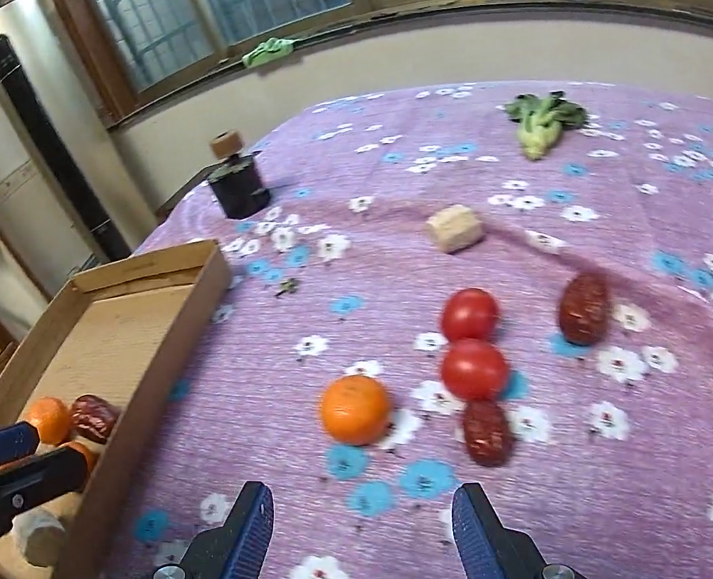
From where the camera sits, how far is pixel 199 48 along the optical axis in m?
1.68

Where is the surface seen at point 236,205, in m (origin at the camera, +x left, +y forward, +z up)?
(0.127, 0.453, 0.093)

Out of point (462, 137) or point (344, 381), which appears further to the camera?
point (462, 137)

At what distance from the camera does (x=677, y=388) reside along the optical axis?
16.7 cm

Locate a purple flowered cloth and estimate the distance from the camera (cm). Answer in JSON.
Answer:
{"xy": [702, 529], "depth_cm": 11.4}

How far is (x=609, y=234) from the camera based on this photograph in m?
0.27

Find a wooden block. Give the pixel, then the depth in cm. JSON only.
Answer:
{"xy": [454, 230], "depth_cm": 28.3}

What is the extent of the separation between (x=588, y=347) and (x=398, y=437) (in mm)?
110

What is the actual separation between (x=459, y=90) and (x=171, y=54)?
1763mm

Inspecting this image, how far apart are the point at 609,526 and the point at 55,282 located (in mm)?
2349

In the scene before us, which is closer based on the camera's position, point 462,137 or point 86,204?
point 462,137

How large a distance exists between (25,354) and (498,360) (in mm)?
409

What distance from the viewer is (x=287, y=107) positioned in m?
1.51

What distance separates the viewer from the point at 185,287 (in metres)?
0.37

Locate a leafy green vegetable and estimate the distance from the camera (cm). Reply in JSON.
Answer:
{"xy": [543, 122], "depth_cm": 39.7}

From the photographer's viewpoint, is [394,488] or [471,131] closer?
[394,488]

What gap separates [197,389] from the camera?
0.878 ft

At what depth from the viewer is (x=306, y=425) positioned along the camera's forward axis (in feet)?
0.72

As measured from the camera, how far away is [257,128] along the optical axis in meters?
1.62

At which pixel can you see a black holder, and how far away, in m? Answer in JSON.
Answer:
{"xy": [238, 182], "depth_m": 0.441}

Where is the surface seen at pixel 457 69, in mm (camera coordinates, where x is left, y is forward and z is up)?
(-296, 1196, 690)
